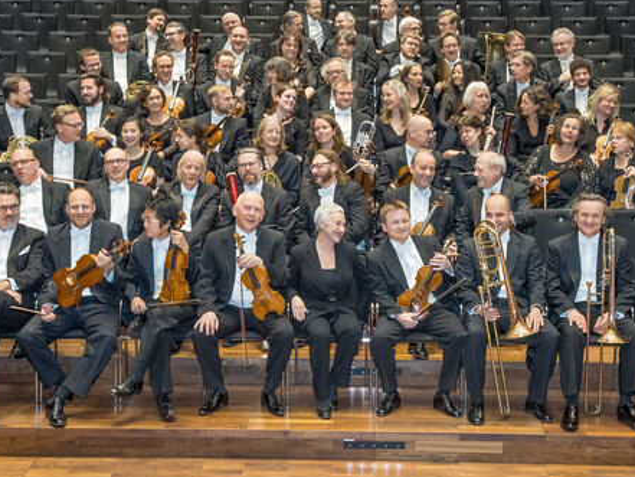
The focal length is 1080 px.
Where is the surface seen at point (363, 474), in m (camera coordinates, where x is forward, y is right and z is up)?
(4.54, 0.19, -0.99)

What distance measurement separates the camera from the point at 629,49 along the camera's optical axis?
26.3 ft

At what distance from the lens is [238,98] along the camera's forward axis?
6.55 metres

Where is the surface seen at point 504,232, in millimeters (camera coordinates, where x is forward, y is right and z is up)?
(5104, 880, 27)

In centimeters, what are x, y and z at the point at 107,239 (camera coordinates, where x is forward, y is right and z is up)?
(511, -99, -1)

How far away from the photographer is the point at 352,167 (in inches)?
231

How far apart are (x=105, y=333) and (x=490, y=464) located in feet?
5.87

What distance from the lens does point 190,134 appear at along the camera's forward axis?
5941mm

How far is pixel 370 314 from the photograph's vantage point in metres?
5.30

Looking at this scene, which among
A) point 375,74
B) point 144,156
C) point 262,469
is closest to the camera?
point 262,469

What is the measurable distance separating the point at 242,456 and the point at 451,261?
1.35m

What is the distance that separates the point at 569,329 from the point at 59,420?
2.29 meters

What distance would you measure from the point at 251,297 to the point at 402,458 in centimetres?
104

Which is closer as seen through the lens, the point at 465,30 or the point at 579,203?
the point at 579,203

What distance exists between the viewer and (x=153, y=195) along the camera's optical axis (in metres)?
5.40

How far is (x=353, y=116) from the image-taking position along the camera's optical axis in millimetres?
6315

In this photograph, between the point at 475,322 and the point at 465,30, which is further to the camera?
the point at 465,30

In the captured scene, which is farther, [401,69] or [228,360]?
[401,69]

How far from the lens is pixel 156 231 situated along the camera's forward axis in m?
5.03

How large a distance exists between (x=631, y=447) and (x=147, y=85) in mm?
3324

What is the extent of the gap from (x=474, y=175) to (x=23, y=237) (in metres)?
2.26

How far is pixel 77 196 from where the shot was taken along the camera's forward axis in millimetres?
5066

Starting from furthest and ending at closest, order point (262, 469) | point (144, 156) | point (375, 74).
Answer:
point (375, 74), point (144, 156), point (262, 469)
